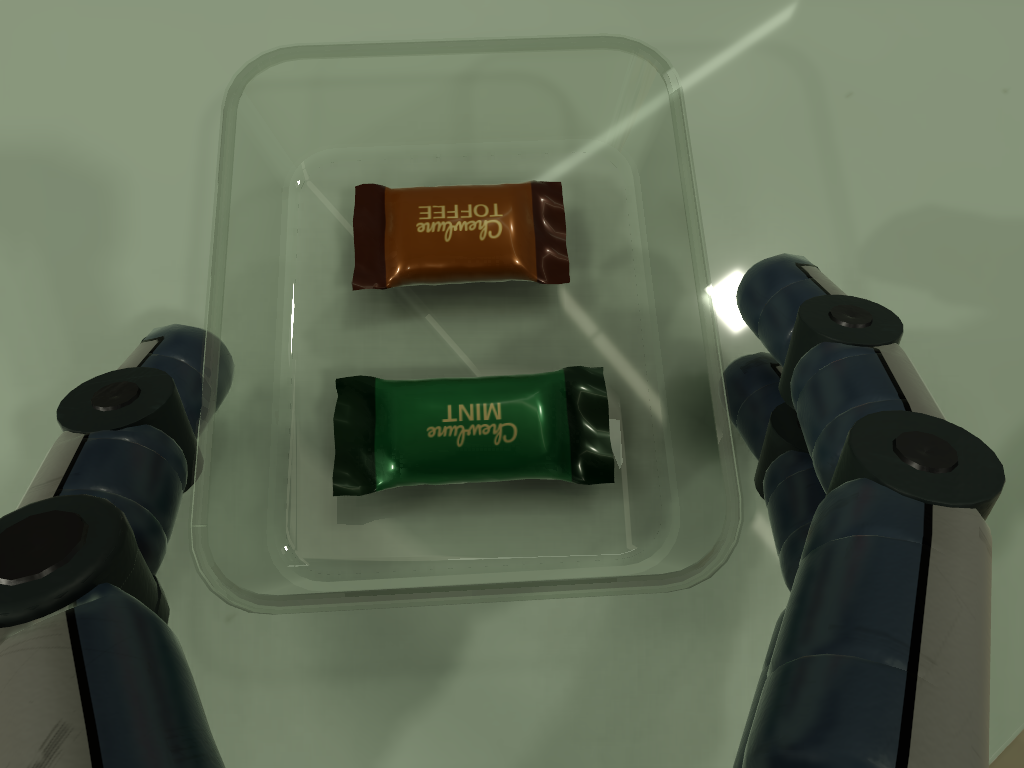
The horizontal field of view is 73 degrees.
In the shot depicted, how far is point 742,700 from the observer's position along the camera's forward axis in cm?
12.2

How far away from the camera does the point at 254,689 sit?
12.1 cm

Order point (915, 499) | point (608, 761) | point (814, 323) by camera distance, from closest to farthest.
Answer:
point (915, 499), point (814, 323), point (608, 761)

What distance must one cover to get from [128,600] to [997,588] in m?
0.143

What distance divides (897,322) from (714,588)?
5.9 cm

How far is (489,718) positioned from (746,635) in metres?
0.048

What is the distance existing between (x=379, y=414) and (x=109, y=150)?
0.297ft

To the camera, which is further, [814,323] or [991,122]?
[991,122]

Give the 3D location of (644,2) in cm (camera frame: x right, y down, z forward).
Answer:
(3.2, -9.2, 16.6)

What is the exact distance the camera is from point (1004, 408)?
0.452 ft

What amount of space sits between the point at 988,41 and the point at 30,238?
0.222m

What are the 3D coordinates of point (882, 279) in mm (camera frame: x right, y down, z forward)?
(78, -22, 146)

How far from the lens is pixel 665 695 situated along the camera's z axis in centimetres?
12.2

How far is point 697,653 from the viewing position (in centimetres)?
12.4

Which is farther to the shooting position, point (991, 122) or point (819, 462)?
point (991, 122)

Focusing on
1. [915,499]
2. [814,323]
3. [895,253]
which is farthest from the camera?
[895,253]

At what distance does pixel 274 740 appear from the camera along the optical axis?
11.9cm

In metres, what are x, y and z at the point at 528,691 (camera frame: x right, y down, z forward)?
(0.003, 0.054, 0.122)

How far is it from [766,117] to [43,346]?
16.2 centimetres

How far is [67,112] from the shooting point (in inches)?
6.08

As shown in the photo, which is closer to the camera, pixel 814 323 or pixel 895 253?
pixel 814 323

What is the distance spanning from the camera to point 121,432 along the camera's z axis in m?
0.091

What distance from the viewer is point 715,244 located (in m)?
0.147
